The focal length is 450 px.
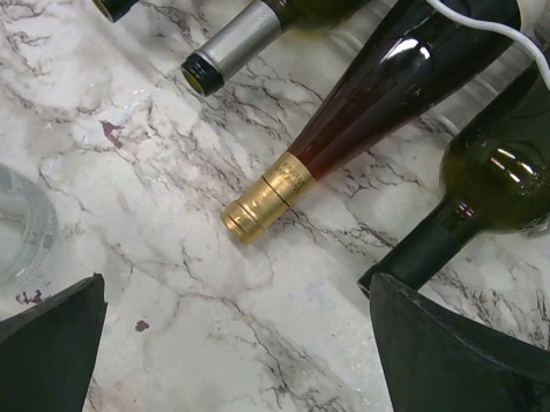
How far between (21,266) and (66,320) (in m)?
0.228

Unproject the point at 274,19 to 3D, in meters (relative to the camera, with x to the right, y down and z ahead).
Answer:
(-0.001, -0.123, 0.303)

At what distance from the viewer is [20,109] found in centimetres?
34.8

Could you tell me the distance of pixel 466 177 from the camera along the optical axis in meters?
0.273

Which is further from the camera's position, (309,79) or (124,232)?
(309,79)

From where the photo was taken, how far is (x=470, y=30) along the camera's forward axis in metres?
0.284

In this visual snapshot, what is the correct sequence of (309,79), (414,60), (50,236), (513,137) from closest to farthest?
(513,137) < (414,60) < (50,236) < (309,79)

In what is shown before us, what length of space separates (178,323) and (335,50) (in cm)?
23.7

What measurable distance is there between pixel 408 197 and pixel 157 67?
0.215m

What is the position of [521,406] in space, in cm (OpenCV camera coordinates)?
(3.5, 2.9, 6.5)

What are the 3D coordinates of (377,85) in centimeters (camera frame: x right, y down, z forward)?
(6.4, -7.5, 29.1)

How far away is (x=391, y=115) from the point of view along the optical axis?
11.47 inches

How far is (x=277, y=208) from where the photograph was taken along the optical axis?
292mm

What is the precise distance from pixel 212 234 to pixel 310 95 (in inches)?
5.08

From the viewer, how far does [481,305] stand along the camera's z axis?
30.7 centimetres

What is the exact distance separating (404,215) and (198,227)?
0.481 ft

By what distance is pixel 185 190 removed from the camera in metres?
0.330

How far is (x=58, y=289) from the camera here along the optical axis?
31.2 cm

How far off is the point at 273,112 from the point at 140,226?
13.0 centimetres

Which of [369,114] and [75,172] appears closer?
[369,114]

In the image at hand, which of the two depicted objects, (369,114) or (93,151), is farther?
(93,151)

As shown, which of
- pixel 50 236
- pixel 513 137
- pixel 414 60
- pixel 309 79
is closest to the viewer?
pixel 513 137

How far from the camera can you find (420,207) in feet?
1.067
